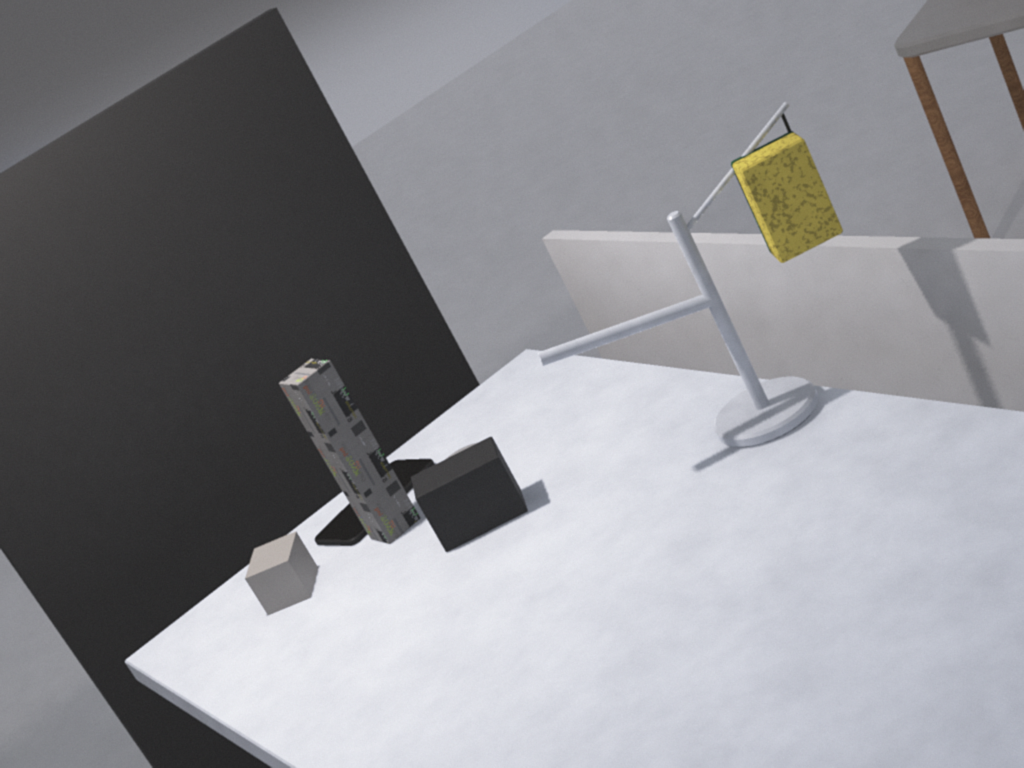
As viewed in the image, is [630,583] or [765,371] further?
[765,371]

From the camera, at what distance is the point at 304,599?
5.852 ft

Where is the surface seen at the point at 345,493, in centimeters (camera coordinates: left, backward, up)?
(17.7, -181.2, -11.6)

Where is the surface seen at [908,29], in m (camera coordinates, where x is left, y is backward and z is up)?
(-0.735, -3.159, 0.657)

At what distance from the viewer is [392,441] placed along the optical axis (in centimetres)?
224.3

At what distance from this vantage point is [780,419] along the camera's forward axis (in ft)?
5.308

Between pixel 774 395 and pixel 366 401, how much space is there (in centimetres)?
70.8

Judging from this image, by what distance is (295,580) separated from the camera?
1774mm

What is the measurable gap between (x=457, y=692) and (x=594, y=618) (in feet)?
0.446

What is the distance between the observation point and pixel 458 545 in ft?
5.667

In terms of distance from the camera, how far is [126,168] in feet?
6.611

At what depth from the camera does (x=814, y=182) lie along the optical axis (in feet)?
5.092

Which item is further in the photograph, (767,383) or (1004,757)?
(767,383)

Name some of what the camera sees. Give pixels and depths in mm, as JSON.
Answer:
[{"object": "box", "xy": [350, 450], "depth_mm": 1772}, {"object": "block", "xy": [468, 494], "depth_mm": 1709}]

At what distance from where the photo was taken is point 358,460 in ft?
5.833

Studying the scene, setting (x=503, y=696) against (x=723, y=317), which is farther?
(x=723, y=317)

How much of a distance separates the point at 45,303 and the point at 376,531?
1.632 feet

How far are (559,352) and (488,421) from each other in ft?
1.249
